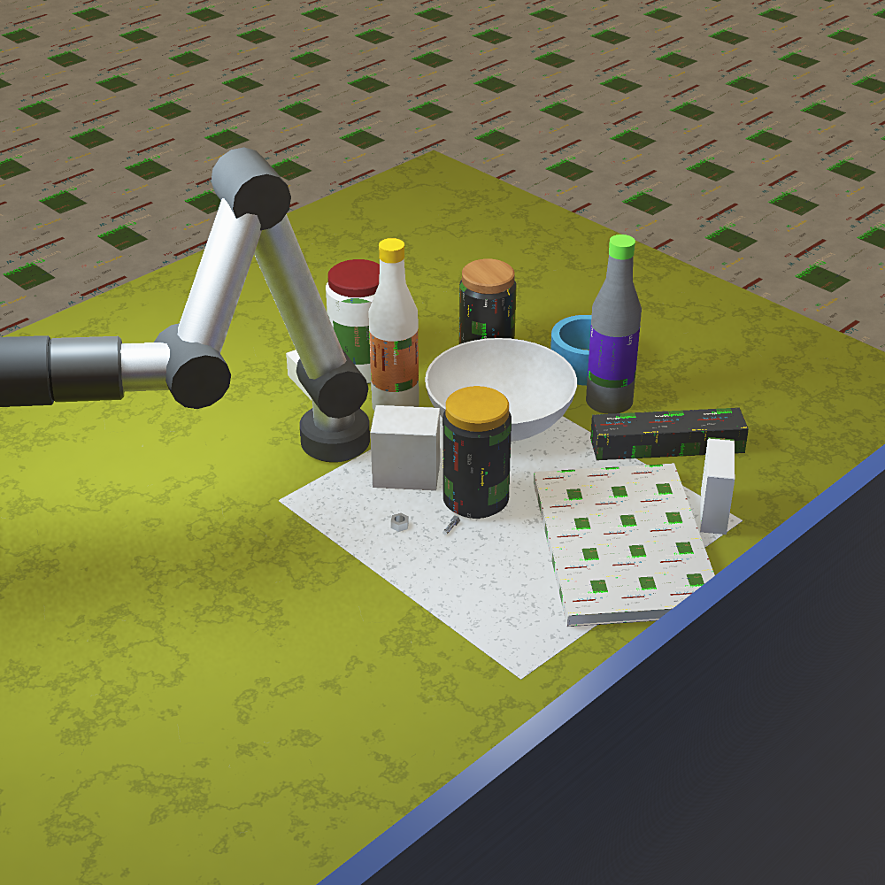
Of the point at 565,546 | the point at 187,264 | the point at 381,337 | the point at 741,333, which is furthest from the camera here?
the point at 187,264

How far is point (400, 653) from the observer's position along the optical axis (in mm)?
1524

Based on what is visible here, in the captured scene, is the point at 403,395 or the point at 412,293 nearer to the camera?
the point at 403,395

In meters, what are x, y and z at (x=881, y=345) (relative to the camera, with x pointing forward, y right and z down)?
(3.714, 1.103, -0.244)

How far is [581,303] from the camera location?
6.813 feet

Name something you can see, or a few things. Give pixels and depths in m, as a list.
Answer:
- box (405, 448): 1.703 m
- jar (487, 301): 1.869 m

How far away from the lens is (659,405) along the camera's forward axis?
6.158 feet

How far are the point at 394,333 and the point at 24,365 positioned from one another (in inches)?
18.50

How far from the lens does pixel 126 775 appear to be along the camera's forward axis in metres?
1.395

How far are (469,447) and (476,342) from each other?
288mm

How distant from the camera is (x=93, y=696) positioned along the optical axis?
1.477m

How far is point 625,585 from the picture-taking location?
1582 millimetres

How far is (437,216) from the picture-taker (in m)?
2.282

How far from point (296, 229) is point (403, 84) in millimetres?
2909

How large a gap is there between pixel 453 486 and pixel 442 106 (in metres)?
3.400

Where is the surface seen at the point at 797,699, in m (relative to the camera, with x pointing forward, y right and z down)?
(1.392, 0.335, 0.242)

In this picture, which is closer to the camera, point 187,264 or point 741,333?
point 741,333

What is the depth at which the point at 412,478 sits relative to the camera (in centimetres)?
172.9
